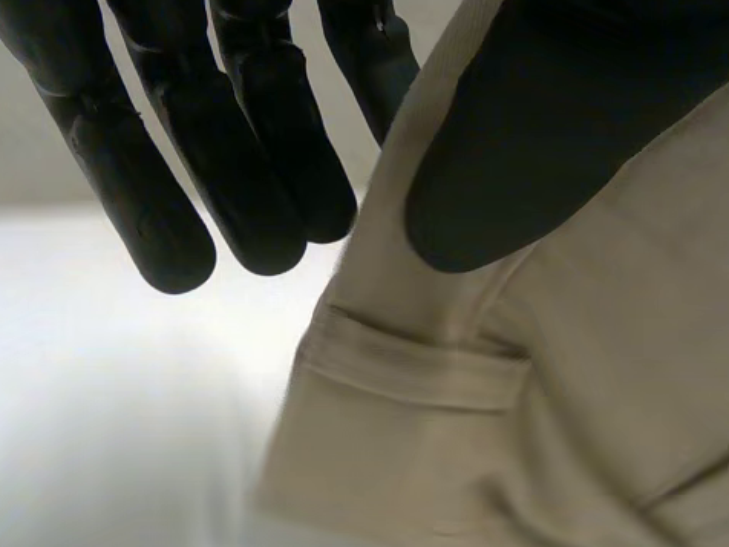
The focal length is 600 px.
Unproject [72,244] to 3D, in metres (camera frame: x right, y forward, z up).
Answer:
(-0.220, 0.443, 0.022)

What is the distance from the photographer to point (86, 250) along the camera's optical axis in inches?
17.16

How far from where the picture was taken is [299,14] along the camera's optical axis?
55.8 cm

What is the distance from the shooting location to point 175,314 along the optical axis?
36.5 cm

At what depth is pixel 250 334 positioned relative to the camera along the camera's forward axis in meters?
0.362

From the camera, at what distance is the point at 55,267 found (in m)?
0.406

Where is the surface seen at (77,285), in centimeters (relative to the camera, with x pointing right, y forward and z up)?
(-18.8, 38.5, -0.8)

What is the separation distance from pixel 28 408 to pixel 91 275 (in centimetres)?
13.0

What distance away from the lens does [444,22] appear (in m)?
0.607

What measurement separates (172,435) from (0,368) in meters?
0.103

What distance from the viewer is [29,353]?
1.052 ft

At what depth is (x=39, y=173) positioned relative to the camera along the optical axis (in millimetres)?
544

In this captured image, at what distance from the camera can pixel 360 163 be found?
0.644m

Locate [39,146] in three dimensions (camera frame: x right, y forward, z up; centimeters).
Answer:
(-29.8, 53.5, 11.6)
